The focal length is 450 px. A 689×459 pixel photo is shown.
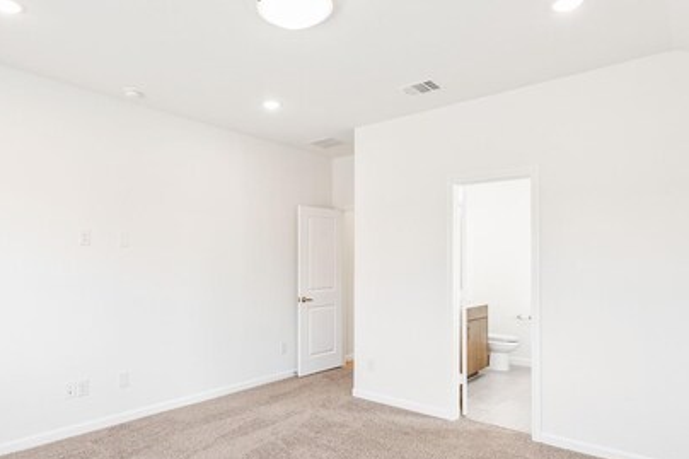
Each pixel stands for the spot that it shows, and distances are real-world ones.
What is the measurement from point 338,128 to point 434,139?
1046 mm

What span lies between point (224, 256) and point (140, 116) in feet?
5.11

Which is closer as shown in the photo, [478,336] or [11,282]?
[11,282]

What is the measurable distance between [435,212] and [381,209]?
59cm

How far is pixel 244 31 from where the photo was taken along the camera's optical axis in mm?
2749

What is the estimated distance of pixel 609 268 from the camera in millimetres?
3317

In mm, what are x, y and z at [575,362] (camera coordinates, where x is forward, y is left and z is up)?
(3403, -1672, -983)

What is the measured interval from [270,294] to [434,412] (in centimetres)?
216

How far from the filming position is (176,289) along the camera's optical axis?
4.19m

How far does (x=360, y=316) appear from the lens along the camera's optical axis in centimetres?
463

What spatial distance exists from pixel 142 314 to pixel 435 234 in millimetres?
2743

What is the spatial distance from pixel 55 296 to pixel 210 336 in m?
1.53

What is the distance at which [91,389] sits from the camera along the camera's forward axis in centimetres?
351

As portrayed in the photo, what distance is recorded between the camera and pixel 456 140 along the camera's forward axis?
4.13 m

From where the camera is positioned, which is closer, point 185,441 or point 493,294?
point 185,441

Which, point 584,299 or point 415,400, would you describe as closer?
point 584,299

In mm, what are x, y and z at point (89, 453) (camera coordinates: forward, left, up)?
(3066, 1858, -1625)

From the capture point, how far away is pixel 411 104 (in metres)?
4.13

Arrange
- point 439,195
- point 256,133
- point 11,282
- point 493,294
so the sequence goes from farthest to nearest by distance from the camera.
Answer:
1. point 493,294
2. point 256,133
3. point 439,195
4. point 11,282

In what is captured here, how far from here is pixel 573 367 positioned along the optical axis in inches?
134

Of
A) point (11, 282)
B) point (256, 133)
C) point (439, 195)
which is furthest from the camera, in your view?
point (256, 133)

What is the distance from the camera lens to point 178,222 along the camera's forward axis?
424 centimetres

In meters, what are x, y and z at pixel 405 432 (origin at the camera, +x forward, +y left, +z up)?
(3.63, -0.48, -1.65)
